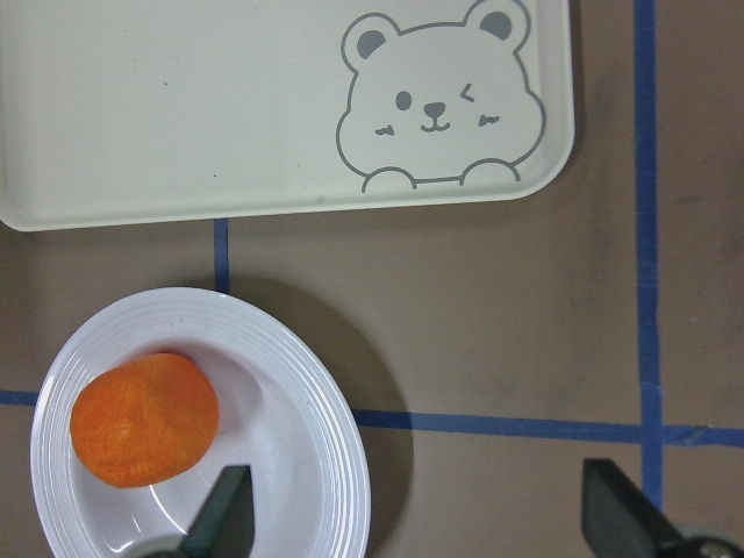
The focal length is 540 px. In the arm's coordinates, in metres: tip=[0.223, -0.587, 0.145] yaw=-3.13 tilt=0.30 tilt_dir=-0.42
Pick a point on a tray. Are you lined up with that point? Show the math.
Tray: at (164, 109)
Spot straight below the gripper: (467, 391)
Gap right in the picture ~ -0.181 m
Gap up in the picture ~ 0.172 m
Picture right, in the arm's axes = (cos(yaw), sin(yaw)) = (cos(-3.13), sin(-3.13)) = (-1.000, -0.012)
Picture up, in the arm's axes = (-sin(yaw), cos(yaw)) = (0.012, -1.000)
Move = gap right * picture right + gap up * picture up = -0.181 * (-1.000, -0.012) + 0.172 * (0.012, -1.000) = (0.183, -0.170) m
New position = tip + move = (0.223, -0.587) + (0.183, -0.170) = (0.406, -0.757) m
Distance to move = sqrt(0.183**2 + (-0.170)**2) = 0.250 m
Lined up (within 0.02 m)? 0.250 >= 0.02, so no
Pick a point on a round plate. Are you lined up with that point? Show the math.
Round plate: at (287, 424)
Spot straight below the gripper: (467, 391)
Gap right in the picture ~ -0.103 m
Gap up in the picture ~ -0.020 m
Picture right, in the arm's axes = (cos(yaw), sin(yaw)) = (cos(-3.13), sin(-3.13)) = (-1.000, -0.012)
Picture up, in the arm's axes = (-sin(yaw), cos(yaw)) = (0.012, -1.000)
Move = gap right * picture right + gap up * picture up = -0.103 * (-1.000, -0.012) + (-0.020) * (0.012, -1.000) = (0.103, 0.021) m
New position = tip + move = (0.223, -0.587) + (0.103, 0.021) = (0.326, -0.566) m
Distance to move = sqrt(0.103**2 + 0.021**2) = 0.105 m
Lined up (within 0.02 m)? 0.105 >= 0.02, so no
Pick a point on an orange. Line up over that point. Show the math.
Orange: at (145, 419)
Spot straight below the gripper: (467, 391)
Gap right in the picture ~ -0.155 m
Gap up in the picture ~ -0.006 m
Picture right, in the arm's axes = (cos(yaw), sin(yaw)) = (cos(-3.13), sin(-3.13)) = (-1.000, -0.012)
Picture up, in the arm's axes = (-sin(yaw), cos(yaw)) = (0.012, -1.000)
Move = gap right * picture right + gap up * picture up = -0.155 * (-1.000, -0.012) + (-0.006) * (0.012, -1.000) = (0.155, 0.008) m
New position = tip + move = (0.223, -0.587) + (0.155, 0.008) = (0.378, -0.579) m
Distance to move = sqrt(0.155**2 + 0.008**2) = 0.155 m
Already lined up (within 0.02 m)? 0.155 >= 0.02, so no
